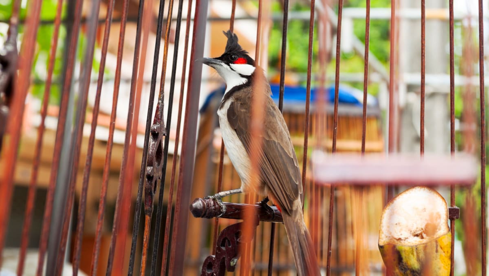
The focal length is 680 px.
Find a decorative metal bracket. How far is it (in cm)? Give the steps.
Location: (154, 159)
Edge pixels: (148, 214), (161, 101)
Apparent size = √((161 - 148)² + (214 - 101)²) = 114 px
Actual size ≈ 7.8 cm
Depth = focal length · actual size / apparent size = 680 · 7.8 / 114 = 46.5 cm
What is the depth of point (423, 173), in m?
0.325
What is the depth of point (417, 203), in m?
0.438
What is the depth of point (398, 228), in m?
0.445
